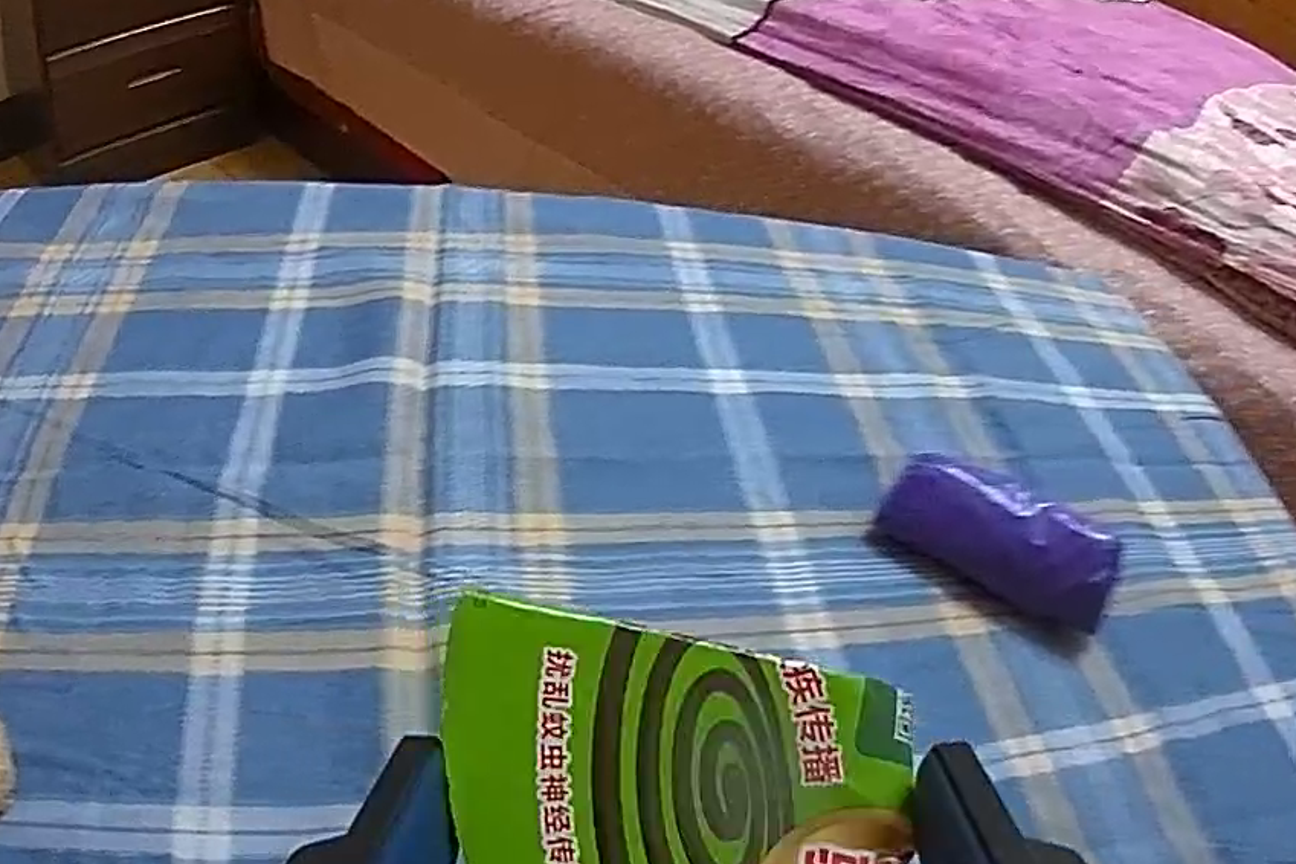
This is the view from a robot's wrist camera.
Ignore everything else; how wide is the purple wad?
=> 3 cm
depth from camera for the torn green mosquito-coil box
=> 11 cm
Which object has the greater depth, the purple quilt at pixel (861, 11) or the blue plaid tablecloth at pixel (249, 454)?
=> the purple quilt
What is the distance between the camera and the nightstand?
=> 118 cm
